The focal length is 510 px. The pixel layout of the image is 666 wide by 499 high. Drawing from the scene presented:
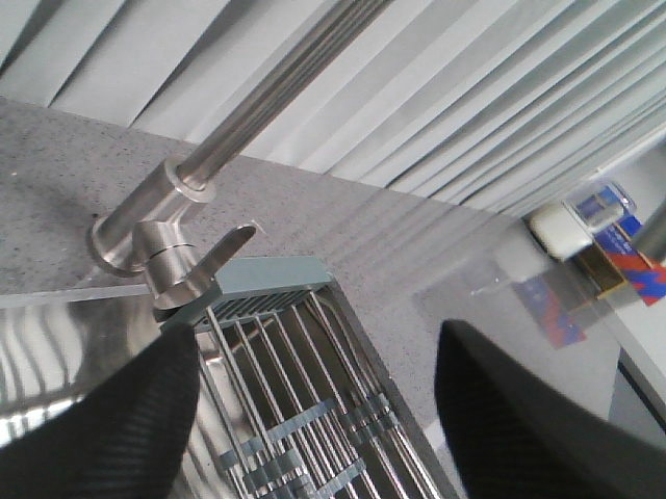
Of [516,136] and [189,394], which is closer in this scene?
[189,394]

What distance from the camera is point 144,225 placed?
0.37 metres

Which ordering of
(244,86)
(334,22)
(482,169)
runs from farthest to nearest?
(482,169), (244,86), (334,22)

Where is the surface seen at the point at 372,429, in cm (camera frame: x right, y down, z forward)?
(5.9, 22.7, 57.9)

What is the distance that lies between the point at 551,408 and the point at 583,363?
4.386ft

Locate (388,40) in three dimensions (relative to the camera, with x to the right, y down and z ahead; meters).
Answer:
(0.080, -0.216, 0.597)

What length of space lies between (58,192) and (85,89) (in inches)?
3.94

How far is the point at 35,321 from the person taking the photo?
34.0cm

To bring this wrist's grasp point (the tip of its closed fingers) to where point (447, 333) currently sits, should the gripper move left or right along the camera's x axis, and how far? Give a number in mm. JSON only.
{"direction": "right", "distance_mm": 27}

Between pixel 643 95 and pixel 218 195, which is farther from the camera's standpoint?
pixel 643 95

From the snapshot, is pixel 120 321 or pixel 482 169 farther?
pixel 482 169

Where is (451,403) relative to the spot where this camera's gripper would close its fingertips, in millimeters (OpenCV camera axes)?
(28, 8, -10)

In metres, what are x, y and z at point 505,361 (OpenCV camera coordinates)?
(0.035, 0.025, 0.097)

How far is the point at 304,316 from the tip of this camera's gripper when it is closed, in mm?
518

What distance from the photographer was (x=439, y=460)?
0.57 meters

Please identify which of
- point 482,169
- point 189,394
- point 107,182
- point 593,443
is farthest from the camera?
point 482,169

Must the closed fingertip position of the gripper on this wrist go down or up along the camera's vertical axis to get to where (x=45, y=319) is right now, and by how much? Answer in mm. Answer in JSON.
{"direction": "down", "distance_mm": 31}

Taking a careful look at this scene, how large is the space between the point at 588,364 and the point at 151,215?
123.9 cm

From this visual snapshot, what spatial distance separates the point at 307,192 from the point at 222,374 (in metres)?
0.34

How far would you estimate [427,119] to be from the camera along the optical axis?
2.582ft

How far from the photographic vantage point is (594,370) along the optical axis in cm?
128.5

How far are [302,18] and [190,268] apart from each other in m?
0.27

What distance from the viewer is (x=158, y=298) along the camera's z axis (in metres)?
0.36

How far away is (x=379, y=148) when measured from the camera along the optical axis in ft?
2.73

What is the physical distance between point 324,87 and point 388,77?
0.365 feet

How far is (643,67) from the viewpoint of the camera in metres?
1.04

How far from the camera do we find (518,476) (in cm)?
7.8
